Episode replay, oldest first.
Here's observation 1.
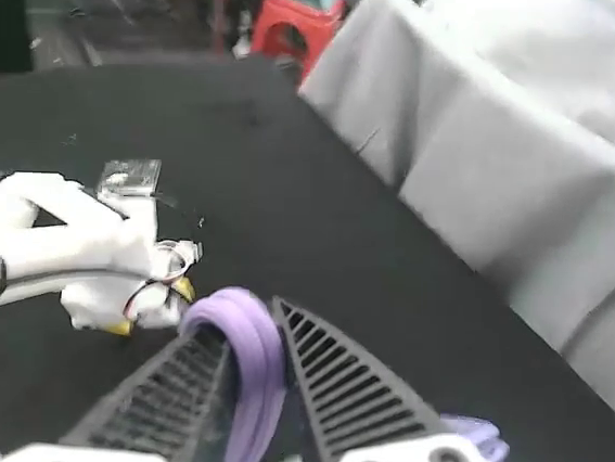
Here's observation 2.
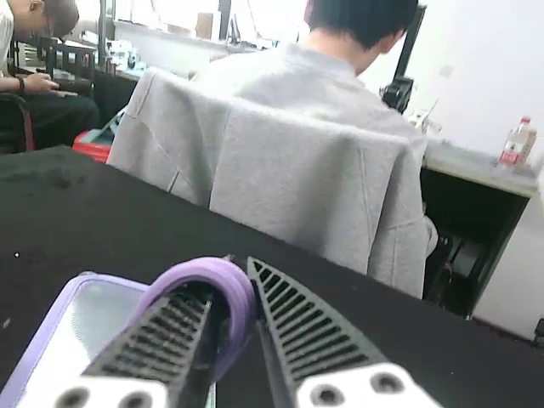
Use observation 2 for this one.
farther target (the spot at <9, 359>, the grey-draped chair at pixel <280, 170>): The grey-draped chair at pixel <280, 170>.
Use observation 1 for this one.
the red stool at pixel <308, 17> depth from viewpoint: 158.9 centimetres.
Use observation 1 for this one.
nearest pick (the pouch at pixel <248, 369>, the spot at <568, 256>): The pouch at pixel <248, 369>.
